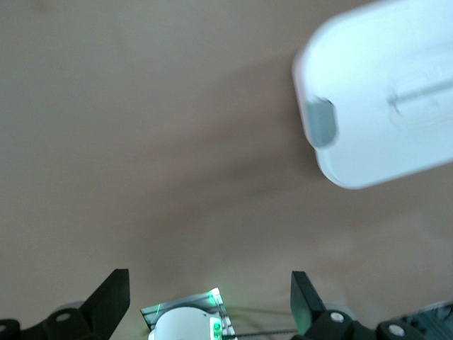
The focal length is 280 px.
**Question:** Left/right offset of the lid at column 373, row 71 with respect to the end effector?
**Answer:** 19.8 centimetres right

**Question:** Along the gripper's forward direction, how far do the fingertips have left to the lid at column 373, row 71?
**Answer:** Approx. 20.6 centimetres

